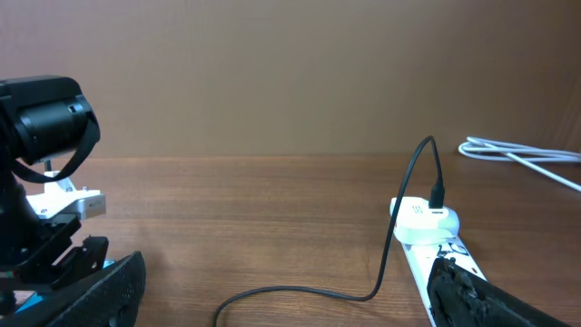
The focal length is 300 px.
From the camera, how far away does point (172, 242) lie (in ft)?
1.29

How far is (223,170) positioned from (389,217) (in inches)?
12.86

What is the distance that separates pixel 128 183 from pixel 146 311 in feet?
1.05

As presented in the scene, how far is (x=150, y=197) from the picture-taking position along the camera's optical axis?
1.656 ft

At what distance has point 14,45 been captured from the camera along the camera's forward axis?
1.901ft

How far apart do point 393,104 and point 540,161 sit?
0.29 m

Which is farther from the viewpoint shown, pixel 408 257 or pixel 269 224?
pixel 269 224

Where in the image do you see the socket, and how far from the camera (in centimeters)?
(435, 238), 32.6 centimeters

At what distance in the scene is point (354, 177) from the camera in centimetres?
54.3

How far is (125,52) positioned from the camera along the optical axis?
1.877 ft

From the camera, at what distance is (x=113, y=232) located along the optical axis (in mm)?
419

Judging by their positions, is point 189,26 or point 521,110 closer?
point 189,26

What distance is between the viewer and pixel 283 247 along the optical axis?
14.86 inches

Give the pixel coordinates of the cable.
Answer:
(299, 289)

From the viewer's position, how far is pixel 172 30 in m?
0.55

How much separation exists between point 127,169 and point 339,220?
45.6 cm

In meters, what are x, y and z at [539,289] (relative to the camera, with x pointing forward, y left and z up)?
(0.303, -0.262, -0.131)

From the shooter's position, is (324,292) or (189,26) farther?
(189,26)

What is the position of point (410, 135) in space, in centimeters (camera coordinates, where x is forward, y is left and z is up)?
(61.8, -25.9, 5.7)
